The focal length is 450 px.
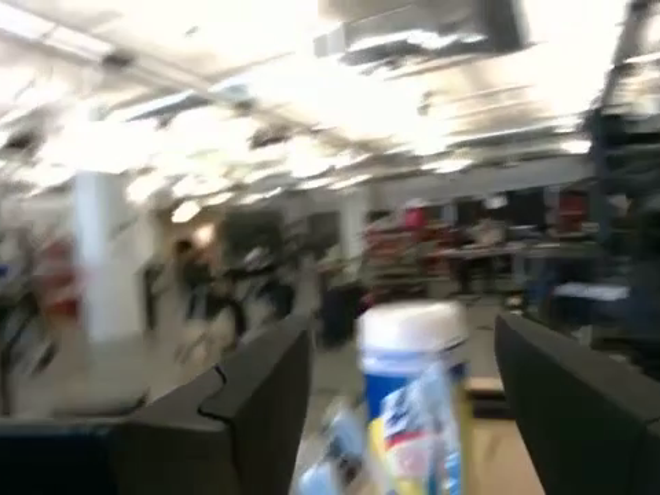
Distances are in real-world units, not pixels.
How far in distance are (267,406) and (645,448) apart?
5.4 cm

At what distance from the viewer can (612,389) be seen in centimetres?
6.3

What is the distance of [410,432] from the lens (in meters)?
0.40

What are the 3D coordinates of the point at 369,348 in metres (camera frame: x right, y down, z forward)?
(0.038, 0.097, 0.424)

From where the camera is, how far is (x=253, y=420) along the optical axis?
66 millimetres

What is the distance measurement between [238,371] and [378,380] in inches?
14.04

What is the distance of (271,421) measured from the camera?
7.4 centimetres

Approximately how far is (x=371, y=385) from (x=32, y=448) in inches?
15.85

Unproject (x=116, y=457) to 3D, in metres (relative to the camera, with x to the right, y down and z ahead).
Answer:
(-0.017, 0.017, 0.037)

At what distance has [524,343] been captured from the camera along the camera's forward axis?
8.7 cm

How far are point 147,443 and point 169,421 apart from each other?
0.060 ft

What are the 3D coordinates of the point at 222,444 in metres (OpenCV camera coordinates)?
(-0.013, 0.025, 0.056)

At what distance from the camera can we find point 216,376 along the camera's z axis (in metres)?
0.07

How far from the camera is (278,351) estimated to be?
8.2cm

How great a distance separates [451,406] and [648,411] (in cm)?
36.6

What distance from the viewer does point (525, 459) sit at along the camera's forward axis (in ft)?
1.78

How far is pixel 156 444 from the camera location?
0.139 feet
